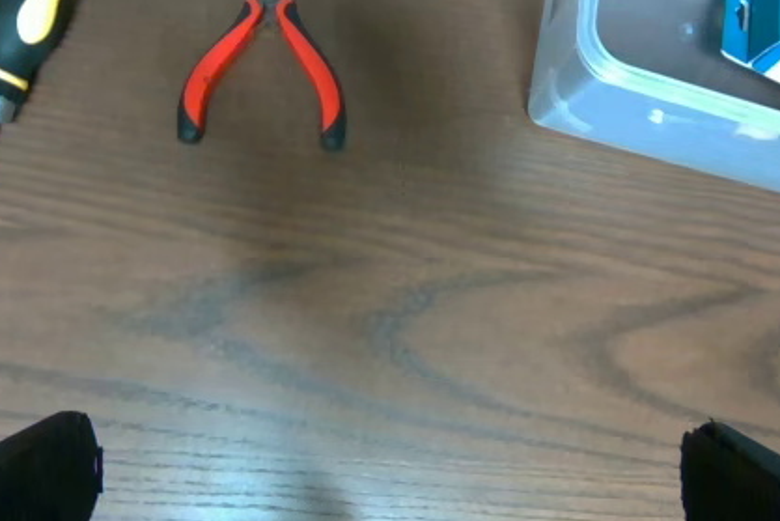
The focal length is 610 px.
Specify the displacement of the fingertips to the pliers, resolved along the gripper's left-right, up-down and forward-back axes. (Unit: cm) Tell me briefly.
You'd move 6.4 cm to the left, 4.4 cm up and 26.6 cm forward.
Can you see if the yellow-handled screwdriver is left of the fingertips?
yep
Would the gripper still be short of the yellow-handled screwdriver after advancing 40 cm in the direction it points?
nope
